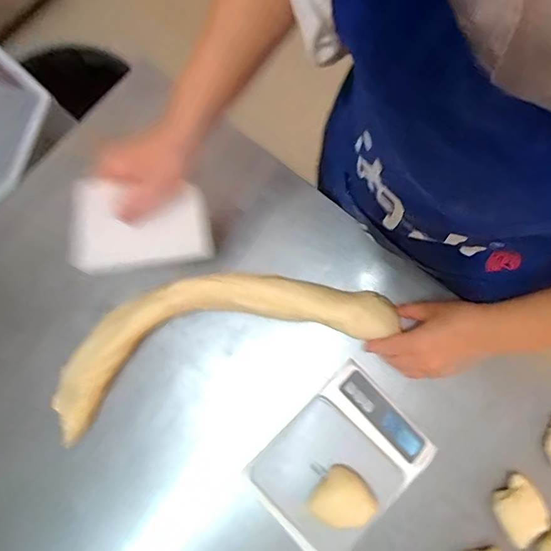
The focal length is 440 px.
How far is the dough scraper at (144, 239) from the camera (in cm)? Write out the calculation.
Endpoints: (69, 229), (211, 230)
True span ≈ 15.2 cm
Span in pixels = √((211 − 69)² + (230 − 229)²) = 142 px
Depth = focal length × true span / span in pixels = 440 × 15.2 / 142 = 47.1 cm
